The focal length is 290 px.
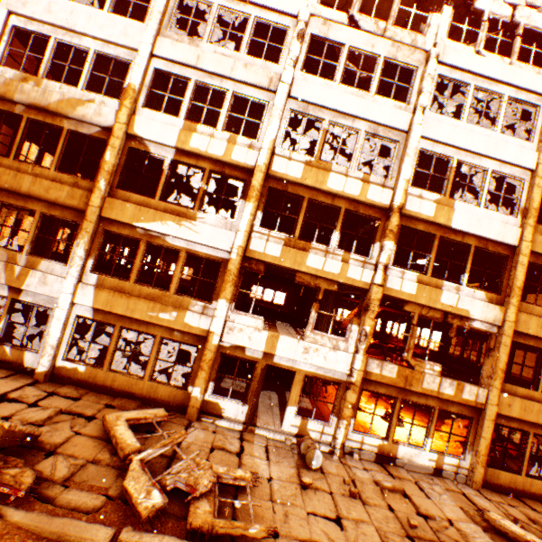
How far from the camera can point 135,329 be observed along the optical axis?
9767mm

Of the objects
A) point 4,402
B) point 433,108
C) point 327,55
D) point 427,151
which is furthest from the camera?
point 433,108

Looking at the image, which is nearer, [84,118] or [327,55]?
[84,118]

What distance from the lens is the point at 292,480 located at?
752 centimetres

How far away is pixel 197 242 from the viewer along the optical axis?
994 centimetres

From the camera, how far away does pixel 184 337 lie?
982cm

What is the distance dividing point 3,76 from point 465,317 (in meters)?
18.3

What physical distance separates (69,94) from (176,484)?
1245 cm

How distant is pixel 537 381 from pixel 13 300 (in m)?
18.6

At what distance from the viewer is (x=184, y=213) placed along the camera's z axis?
10.1 m

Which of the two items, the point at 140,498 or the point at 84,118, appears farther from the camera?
the point at 84,118

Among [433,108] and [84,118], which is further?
[433,108]

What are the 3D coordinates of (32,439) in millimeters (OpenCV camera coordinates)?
(-4959, 3520, 6022)

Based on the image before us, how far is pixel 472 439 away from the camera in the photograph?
10073 millimetres

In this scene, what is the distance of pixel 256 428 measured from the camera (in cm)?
960

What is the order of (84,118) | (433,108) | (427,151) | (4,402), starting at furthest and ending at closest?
(433,108) → (427,151) → (84,118) → (4,402)

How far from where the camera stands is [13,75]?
10141 mm

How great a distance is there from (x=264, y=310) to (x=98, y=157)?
14.5 metres

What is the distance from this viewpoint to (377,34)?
36.0 ft

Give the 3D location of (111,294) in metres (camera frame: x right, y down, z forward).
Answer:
(-5.31, 0.79, 9.66)

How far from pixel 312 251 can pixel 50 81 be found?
427 inches

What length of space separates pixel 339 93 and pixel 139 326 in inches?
428

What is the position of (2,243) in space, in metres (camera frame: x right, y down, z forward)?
(-11.25, -1.12, 12.24)
